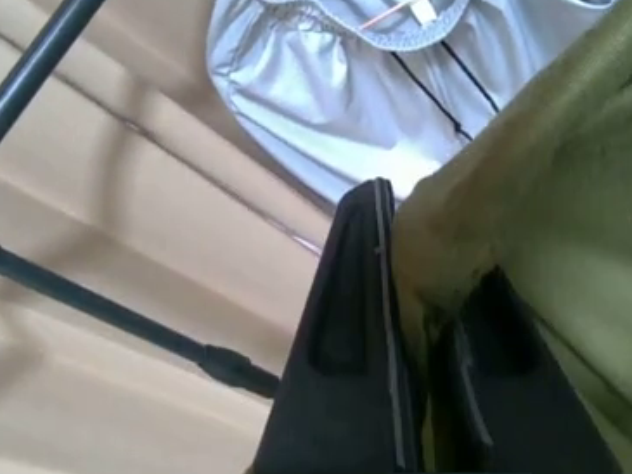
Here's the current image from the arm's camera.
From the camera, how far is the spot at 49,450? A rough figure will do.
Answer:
706 millimetres
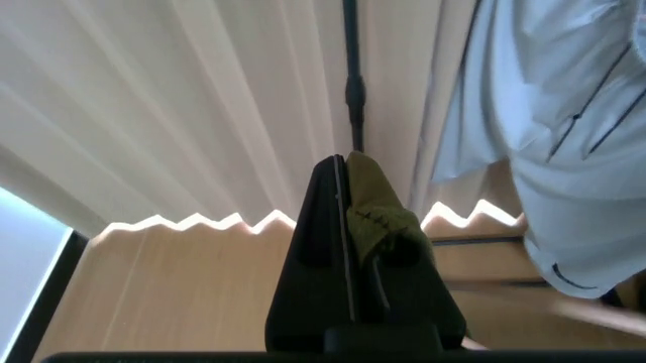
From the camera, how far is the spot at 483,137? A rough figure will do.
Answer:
792 millimetres
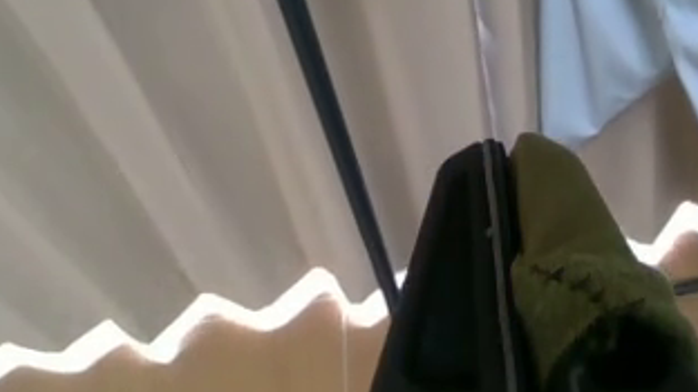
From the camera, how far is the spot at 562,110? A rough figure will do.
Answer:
904 millimetres
